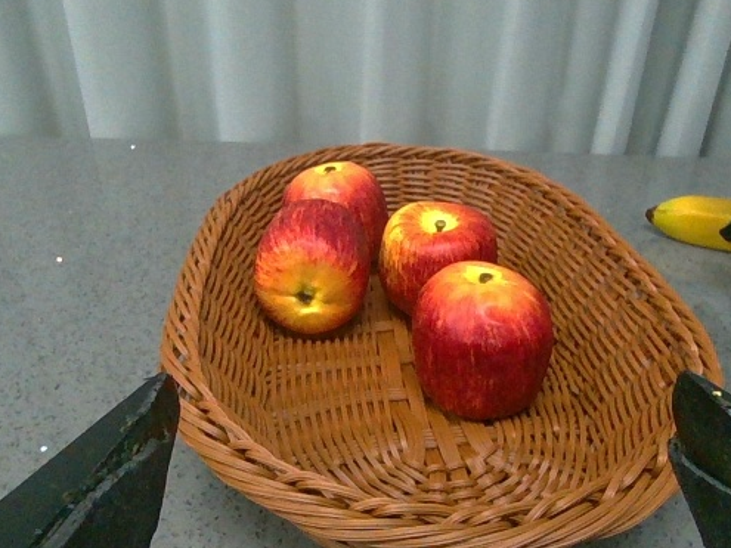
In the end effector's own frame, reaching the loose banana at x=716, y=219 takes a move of 267 mm to the right, 132 mm down and 331 mm forward.
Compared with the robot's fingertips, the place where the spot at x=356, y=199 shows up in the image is higher.
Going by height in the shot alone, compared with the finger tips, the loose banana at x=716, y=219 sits higher.
